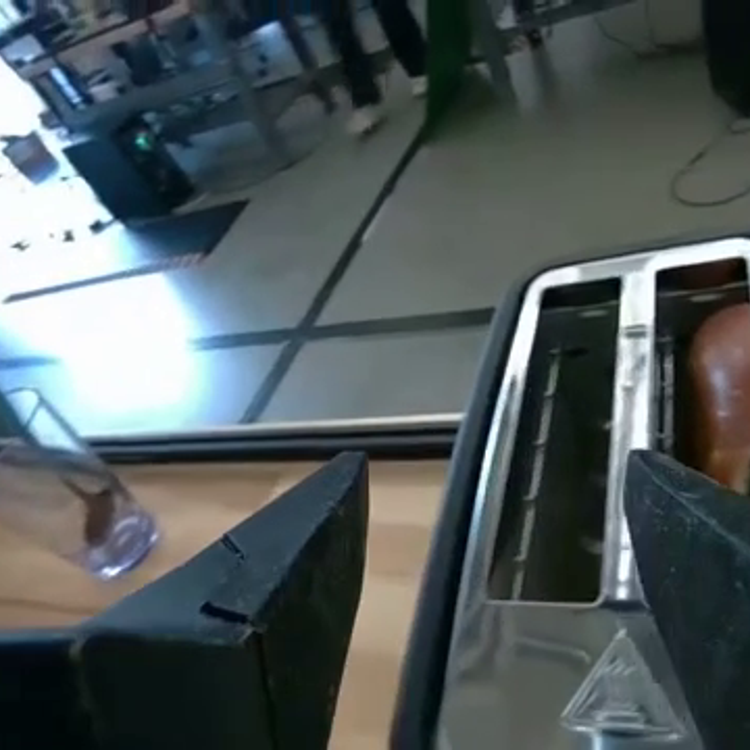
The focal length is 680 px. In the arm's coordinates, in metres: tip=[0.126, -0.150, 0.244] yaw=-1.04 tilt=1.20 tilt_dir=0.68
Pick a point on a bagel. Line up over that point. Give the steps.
Bagel: at (728, 390)
Spot straight below the gripper: (615, 681)
Error right in the image ≈ 0.049 m
Error up in the image ≈ 0.081 m
Image right, in the arm's axes = (cos(yaw), sin(yaw)) = (cos(-1.04), sin(-1.04)) = (0.506, -0.862)
Image up, in the arm's axes = (-sin(yaw), cos(yaw)) = (0.862, 0.506)
Move = error right × image right + error up × image up = 0.049 × (0.506, -0.862) + 0.081 × (0.862, 0.506) = (0.095, -0.001) m
New position = tip + move = (0.126, -0.150) + (0.095, -0.001) = (0.221, -0.151) m
Distance to move = √(0.095² + (-0.001)²) = 0.095 m
Already lined up (within 0.02 m)? 0.095 ≥ 0.02, so no
